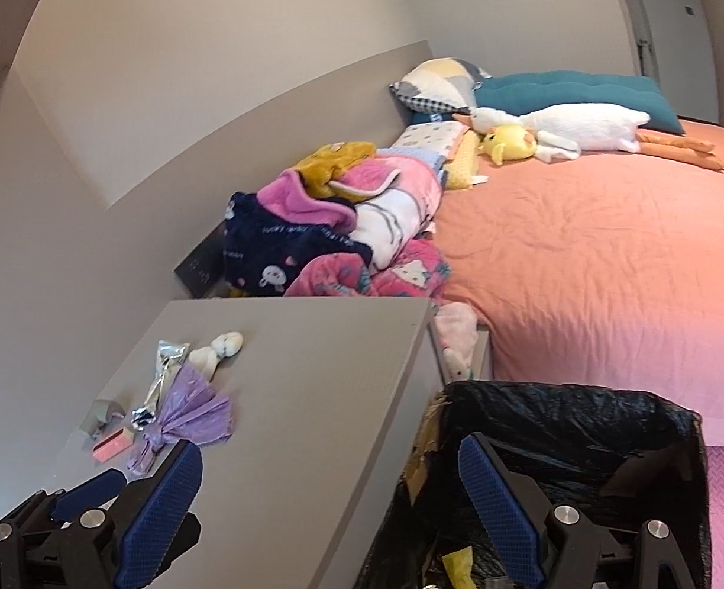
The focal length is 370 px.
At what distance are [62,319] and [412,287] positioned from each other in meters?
0.626

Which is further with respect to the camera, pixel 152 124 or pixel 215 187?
pixel 215 187

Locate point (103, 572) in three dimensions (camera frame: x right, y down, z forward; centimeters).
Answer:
(-5.0, 5.3, 4.1)

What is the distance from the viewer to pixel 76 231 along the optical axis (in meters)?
0.453

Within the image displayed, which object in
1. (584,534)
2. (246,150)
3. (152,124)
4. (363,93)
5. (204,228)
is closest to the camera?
(584,534)

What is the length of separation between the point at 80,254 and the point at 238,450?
1.435 ft

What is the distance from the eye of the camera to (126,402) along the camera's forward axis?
1.412 ft

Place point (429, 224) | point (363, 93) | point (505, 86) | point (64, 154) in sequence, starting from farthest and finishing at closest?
1. point (505, 86)
2. point (363, 93)
3. point (429, 224)
4. point (64, 154)

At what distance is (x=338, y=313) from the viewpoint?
41.0 cm

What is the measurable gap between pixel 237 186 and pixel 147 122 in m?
0.263

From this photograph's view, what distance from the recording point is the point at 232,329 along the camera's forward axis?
463mm

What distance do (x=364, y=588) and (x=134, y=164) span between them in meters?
0.728

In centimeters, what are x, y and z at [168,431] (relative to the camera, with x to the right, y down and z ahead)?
(-21.3, 14.6, 33.6)

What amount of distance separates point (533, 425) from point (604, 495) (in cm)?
20.2

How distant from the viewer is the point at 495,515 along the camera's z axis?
7.9 centimetres

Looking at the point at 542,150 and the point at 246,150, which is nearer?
the point at 246,150

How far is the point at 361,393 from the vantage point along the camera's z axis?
0.314m

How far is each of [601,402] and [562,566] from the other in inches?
13.48

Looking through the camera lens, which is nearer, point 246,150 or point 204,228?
point 204,228

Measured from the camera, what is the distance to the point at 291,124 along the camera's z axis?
929 mm

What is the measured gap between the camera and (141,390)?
0.437 meters

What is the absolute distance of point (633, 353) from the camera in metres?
0.597

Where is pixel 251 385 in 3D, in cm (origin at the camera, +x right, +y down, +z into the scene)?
(-11.8, 9.7, 36.8)
